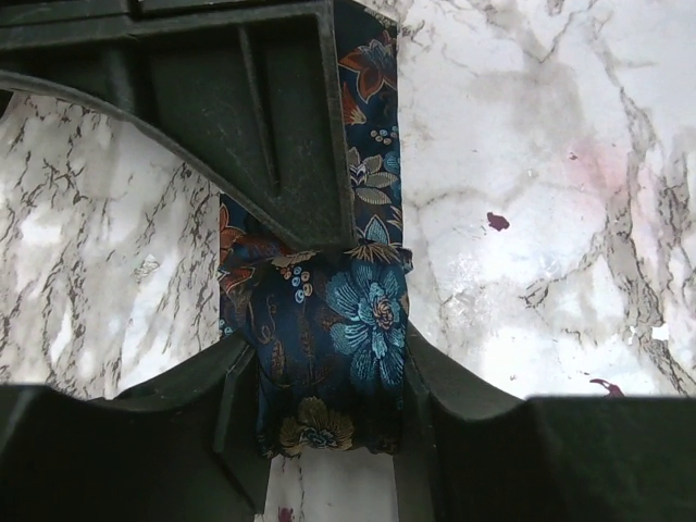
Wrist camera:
Give the distance from the end effector fingertips to the dark blue floral fabric necktie at 322,315. In cm, please. Answer in JSON.
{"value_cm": 4.8}
